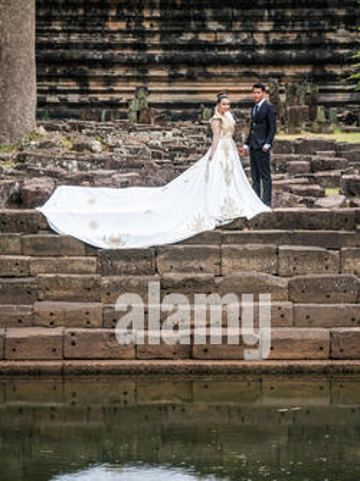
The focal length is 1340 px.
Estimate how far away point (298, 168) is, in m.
21.562
